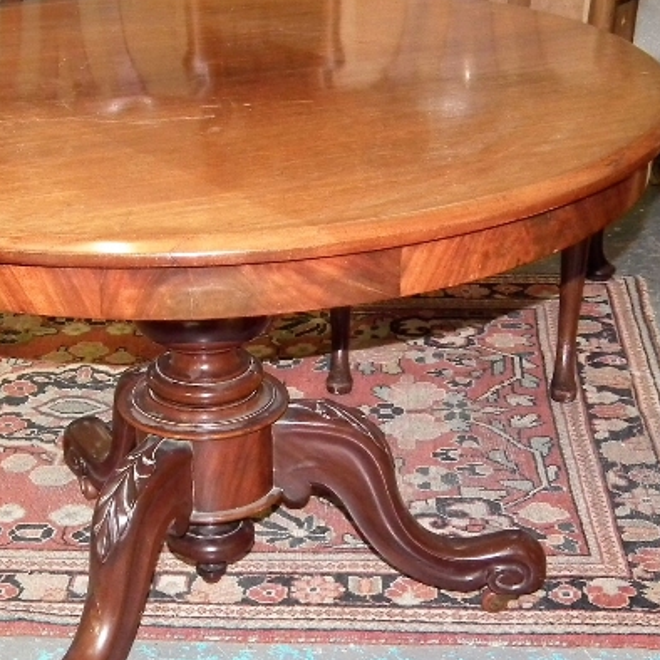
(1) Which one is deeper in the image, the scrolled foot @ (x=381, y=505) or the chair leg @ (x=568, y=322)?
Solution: The chair leg.
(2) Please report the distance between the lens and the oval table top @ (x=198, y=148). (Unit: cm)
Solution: 242.2 cm.
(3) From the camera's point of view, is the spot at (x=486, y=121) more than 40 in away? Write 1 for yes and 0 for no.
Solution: 1
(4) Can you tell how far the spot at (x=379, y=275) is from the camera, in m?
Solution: 2.231 m.
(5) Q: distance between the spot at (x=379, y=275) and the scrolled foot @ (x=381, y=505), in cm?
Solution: 78.8 cm.
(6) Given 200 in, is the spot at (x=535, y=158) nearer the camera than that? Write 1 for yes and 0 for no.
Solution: 1
